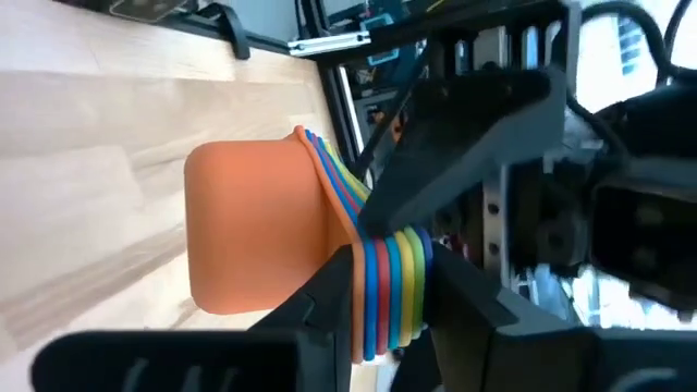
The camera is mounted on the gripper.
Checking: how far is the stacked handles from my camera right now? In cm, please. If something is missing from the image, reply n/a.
8.9 cm
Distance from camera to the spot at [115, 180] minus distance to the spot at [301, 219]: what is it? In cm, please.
11.3 cm
